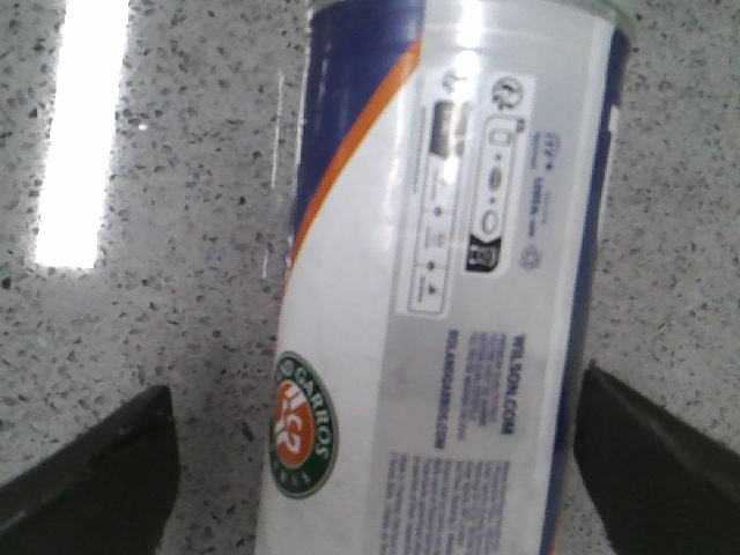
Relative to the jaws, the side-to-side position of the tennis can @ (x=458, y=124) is 1 cm right.
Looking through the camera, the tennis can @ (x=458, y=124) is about 9 cm away.
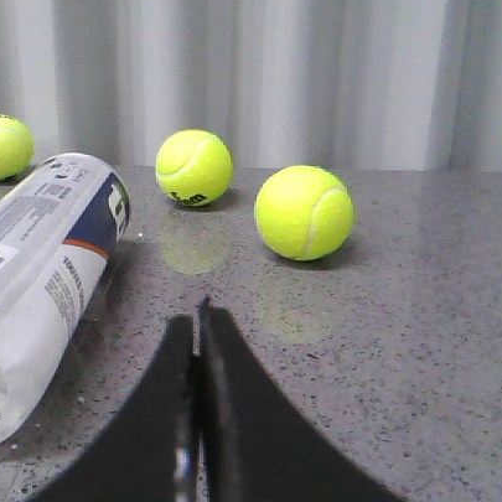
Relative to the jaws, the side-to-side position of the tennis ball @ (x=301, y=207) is 7 cm right.
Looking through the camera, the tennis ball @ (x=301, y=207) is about 40 cm away.
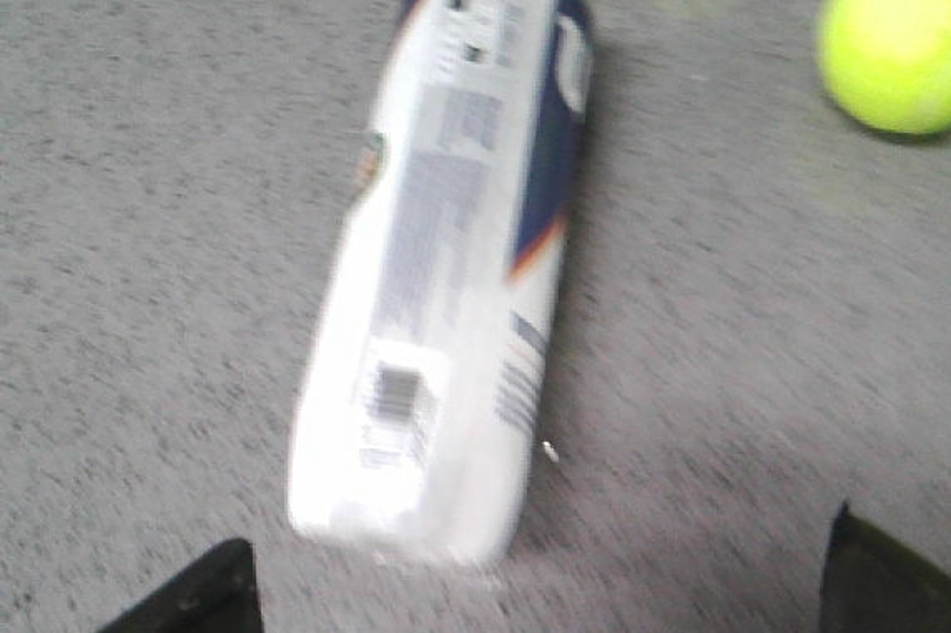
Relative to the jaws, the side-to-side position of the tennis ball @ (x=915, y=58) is 13 cm right.
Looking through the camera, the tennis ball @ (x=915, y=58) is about 29 cm away.
